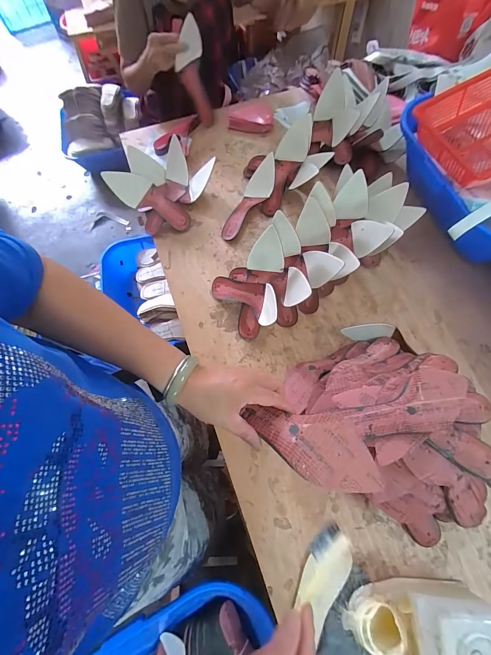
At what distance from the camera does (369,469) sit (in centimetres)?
36.8

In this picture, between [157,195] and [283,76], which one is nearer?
[157,195]

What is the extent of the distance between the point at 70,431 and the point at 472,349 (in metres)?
0.818

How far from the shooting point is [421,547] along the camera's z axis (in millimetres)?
553

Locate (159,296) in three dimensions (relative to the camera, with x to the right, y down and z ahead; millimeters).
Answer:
(-392, -141, 1386)

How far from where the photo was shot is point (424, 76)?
3.290 ft

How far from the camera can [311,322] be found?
0.731m

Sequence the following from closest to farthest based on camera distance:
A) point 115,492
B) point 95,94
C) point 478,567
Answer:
point 115,492 < point 478,567 < point 95,94

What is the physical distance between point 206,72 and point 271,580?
4.826ft

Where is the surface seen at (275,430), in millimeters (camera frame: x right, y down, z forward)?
(36, 124, 364)

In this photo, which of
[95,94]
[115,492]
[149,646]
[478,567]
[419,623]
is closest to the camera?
[115,492]

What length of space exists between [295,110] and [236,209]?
0.509 metres

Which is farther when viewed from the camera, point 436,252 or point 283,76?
point 283,76

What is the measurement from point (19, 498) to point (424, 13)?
1.586 meters

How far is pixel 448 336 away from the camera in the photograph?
28.23 inches

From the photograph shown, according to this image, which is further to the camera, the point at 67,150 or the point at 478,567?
the point at 67,150

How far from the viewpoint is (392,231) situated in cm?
63.9

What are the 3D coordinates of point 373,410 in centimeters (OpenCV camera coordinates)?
(19.8, 12.8, 46.6)

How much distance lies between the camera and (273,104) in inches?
43.64

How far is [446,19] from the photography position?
965 millimetres

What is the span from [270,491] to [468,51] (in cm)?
152.4

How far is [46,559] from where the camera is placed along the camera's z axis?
176mm

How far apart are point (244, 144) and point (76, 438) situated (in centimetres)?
104.2
